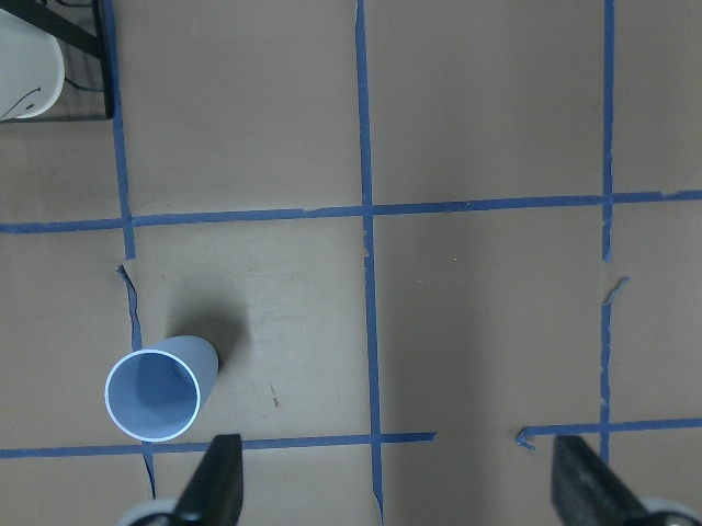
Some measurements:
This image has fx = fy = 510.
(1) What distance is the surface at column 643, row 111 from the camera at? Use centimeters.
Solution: 50.2 centimeters.
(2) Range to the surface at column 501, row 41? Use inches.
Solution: 19.5 inches.
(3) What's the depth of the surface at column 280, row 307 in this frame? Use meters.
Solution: 0.521 meters.
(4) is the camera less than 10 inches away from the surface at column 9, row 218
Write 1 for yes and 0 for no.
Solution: 0
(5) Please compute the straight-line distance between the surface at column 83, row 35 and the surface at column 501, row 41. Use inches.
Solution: 15.3 inches.
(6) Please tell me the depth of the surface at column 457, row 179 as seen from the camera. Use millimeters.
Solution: 508 millimeters.
